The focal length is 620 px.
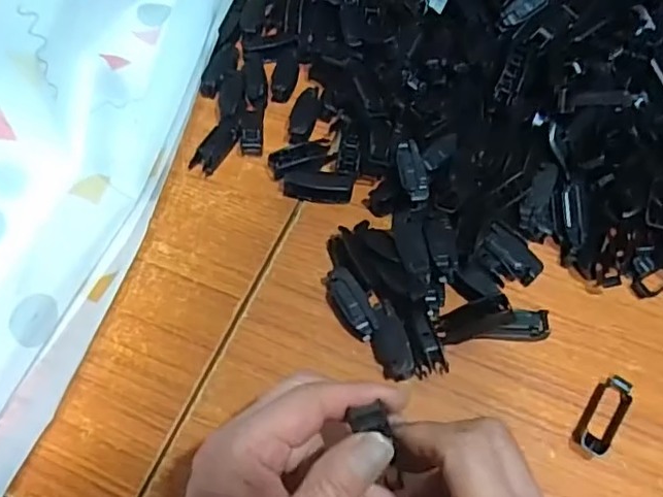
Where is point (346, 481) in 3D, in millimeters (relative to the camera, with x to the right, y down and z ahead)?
(6, 97, 258)

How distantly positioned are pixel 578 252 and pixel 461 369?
119 mm

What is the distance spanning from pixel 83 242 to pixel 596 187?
344mm

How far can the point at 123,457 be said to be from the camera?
1.143ft

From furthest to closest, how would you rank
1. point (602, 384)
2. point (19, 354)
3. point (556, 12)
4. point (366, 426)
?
point (556, 12), point (602, 384), point (19, 354), point (366, 426)

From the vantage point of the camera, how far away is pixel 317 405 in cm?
27.0

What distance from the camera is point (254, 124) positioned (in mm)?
475

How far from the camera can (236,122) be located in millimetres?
470

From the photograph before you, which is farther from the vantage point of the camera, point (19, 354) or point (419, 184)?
point (419, 184)

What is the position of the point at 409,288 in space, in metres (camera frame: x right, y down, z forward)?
(0.049, 0.025, 0.386)

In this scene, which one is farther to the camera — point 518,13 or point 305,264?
point 518,13

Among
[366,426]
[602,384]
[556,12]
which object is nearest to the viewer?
[366,426]

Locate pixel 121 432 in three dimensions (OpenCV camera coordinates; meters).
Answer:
(-0.122, 0.107, 0.356)

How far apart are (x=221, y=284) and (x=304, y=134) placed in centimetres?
13.2

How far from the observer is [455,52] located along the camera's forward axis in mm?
452

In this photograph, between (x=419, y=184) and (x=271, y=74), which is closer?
(x=419, y=184)

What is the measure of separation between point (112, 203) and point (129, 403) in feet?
0.436

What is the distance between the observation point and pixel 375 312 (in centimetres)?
38.9

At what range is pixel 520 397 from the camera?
0.385 metres

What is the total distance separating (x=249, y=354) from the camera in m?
0.387

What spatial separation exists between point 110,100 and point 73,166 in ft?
0.209

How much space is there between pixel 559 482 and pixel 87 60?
1.450 ft

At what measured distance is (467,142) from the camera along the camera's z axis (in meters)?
0.457
